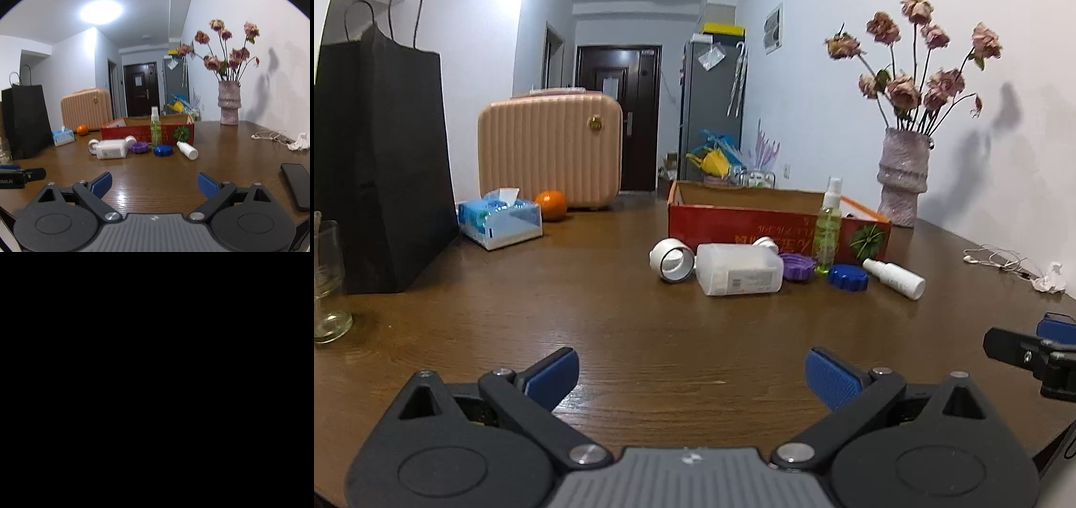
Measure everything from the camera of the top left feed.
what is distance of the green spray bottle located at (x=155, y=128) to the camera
~0.432m

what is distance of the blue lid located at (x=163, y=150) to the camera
~0.397m

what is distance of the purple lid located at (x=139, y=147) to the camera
~0.423m

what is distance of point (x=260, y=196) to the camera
~0.073m

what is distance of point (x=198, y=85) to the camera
~2.173m

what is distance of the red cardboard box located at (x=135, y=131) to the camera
~0.484m

